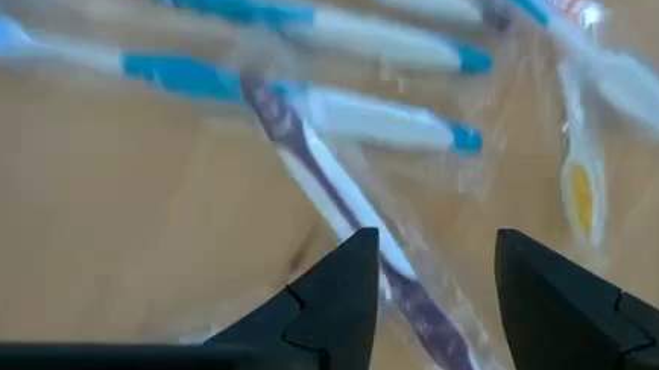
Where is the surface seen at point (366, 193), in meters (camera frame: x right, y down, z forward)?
(0.013, 0.003, 0.162)

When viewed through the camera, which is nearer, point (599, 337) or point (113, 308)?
point (599, 337)

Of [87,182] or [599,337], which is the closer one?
[599,337]

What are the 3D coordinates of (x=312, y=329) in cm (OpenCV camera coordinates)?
(-0.2, 1.8, 6.4)

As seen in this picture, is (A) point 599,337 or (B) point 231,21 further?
(B) point 231,21

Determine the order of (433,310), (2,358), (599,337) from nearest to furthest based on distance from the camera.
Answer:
(2,358) < (599,337) < (433,310)

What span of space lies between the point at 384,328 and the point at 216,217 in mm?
67

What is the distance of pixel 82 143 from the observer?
171mm

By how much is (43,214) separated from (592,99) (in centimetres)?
18.6

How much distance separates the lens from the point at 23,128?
172 millimetres

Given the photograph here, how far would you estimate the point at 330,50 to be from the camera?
0.16 meters

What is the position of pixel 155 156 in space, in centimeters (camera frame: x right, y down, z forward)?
(-5.7, -1.0, 17.0)

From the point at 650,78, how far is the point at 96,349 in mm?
168

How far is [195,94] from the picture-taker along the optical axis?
0.544ft

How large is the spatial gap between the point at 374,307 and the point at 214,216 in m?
0.09

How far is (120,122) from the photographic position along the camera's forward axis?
17.0 cm

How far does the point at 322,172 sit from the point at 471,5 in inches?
2.93

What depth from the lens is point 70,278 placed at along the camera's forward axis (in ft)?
0.56

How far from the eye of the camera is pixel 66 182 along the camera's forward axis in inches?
6.76

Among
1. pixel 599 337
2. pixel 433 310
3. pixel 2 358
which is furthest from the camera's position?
pixel 433 310

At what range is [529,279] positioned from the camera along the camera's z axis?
82 mm

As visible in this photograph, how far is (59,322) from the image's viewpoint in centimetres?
17.3

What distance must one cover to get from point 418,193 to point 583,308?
0.328 ft
